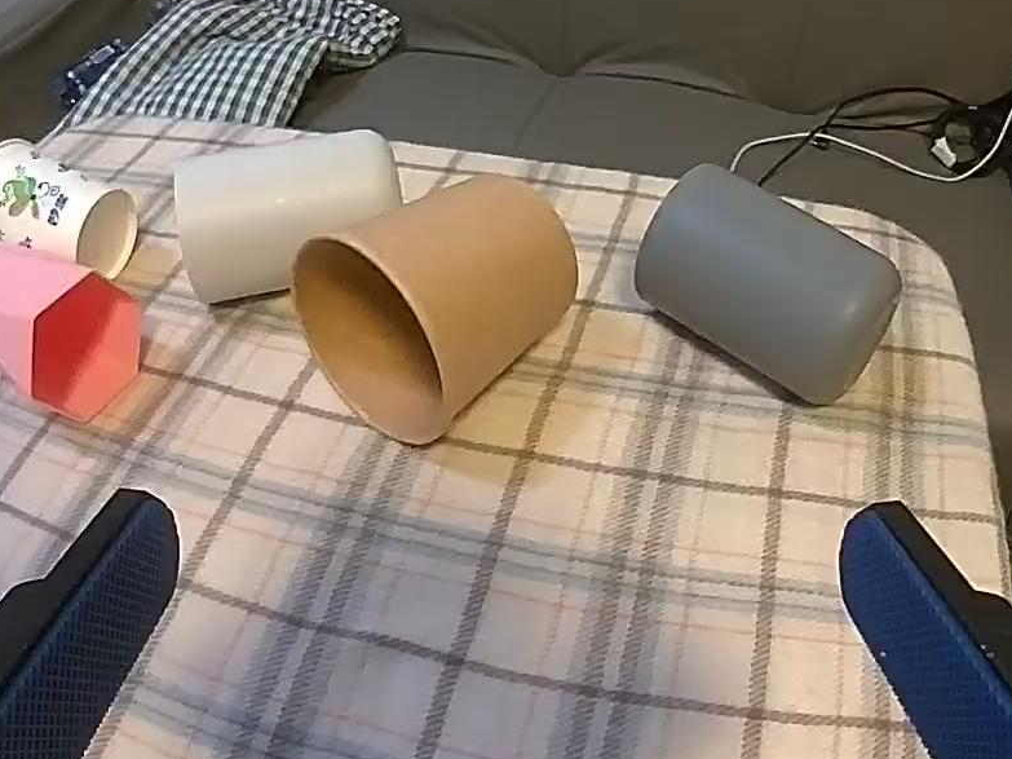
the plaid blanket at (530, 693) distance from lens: 23.1 centimetres
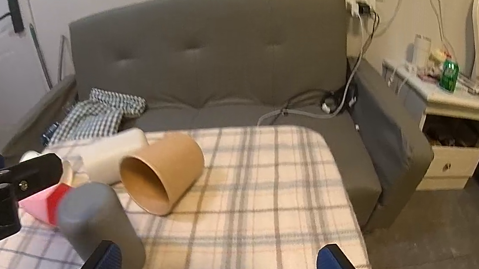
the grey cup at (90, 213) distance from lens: 21.6 centimetres
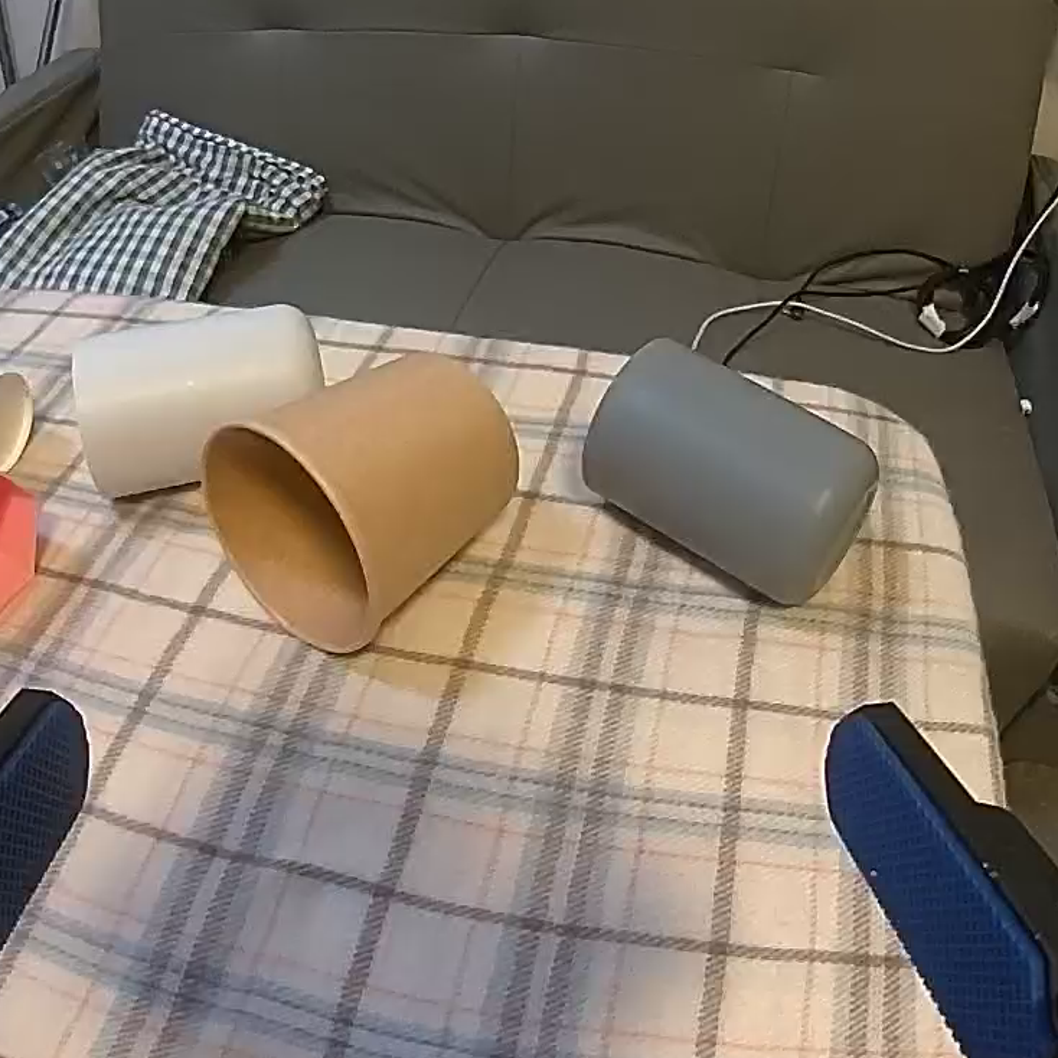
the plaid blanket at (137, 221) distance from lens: 88.5 centimetres
